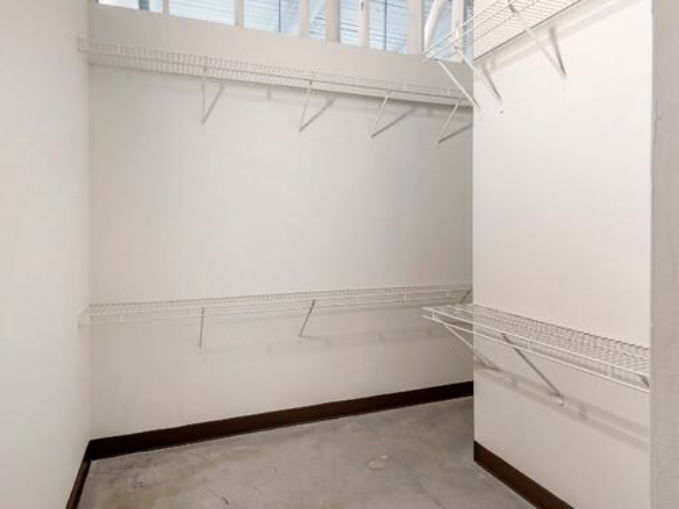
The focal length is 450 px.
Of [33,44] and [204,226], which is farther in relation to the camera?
[204,226]

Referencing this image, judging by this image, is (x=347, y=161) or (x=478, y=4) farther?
(x=347, y=161)

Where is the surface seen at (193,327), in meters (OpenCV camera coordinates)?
(-0.77, 0.39, 2.43)

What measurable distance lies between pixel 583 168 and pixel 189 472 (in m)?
2.13

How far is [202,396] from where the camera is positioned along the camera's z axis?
2.45m

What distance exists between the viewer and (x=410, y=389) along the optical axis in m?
2.94

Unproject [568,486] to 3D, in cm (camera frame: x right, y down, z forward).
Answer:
(87, 88, 171)

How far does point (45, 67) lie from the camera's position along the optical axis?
1.47m

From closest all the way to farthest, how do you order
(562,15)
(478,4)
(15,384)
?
(15,384)
(562,15)
(478,4)

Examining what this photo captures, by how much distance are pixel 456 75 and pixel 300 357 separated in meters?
2.04

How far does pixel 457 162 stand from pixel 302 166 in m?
1.09

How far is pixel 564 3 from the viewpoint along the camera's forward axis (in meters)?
1.64

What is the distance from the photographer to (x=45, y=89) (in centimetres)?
147

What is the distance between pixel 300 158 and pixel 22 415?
181 cm

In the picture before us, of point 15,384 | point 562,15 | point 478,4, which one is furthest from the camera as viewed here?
point 478,4

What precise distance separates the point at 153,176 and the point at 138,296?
611 mm

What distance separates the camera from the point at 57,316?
160 centimetres

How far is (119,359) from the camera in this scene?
2312mm

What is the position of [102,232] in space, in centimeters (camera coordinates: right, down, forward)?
(-116, -11, 224)

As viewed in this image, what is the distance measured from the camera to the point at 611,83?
1.50 m

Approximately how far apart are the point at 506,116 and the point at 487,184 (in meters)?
0.31

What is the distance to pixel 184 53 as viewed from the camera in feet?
7.68

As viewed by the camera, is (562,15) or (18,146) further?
(562,15)
